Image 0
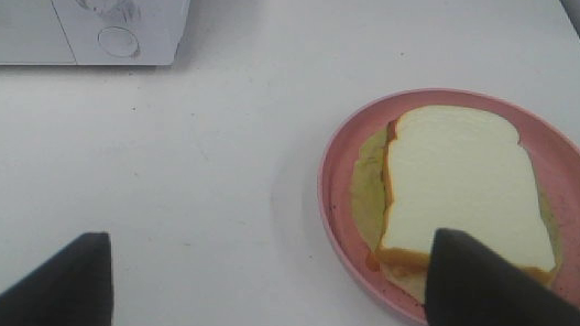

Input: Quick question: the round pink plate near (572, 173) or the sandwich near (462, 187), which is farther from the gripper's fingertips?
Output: The round pink plate.
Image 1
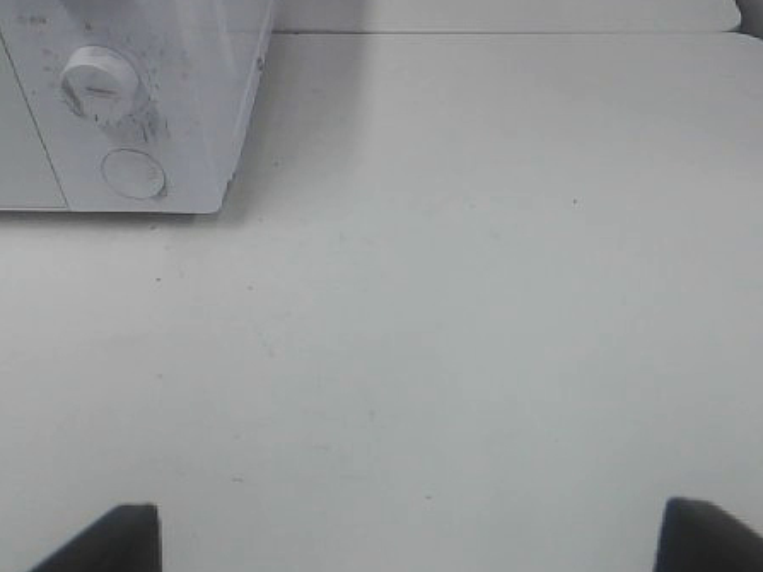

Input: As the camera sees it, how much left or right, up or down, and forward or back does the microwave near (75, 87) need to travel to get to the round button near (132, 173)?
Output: Right: 0.9 centimetres, then down: 3.2 centimetres, then forward: 5.8 centimetres.
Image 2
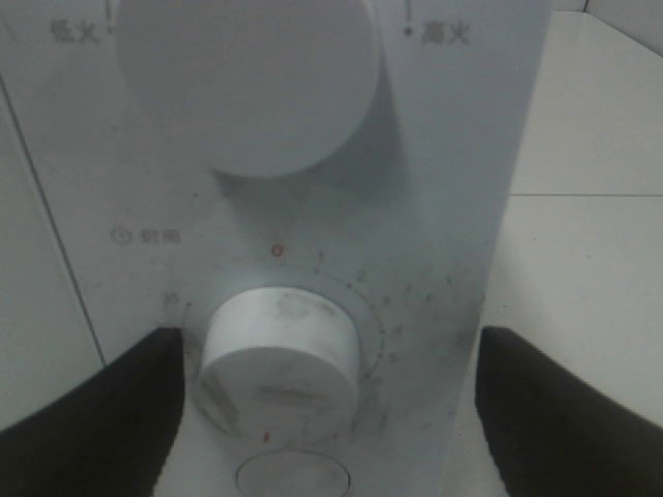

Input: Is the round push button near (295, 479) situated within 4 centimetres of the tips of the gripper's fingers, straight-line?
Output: No.
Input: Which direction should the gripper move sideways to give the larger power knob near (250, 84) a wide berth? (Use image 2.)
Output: Right.
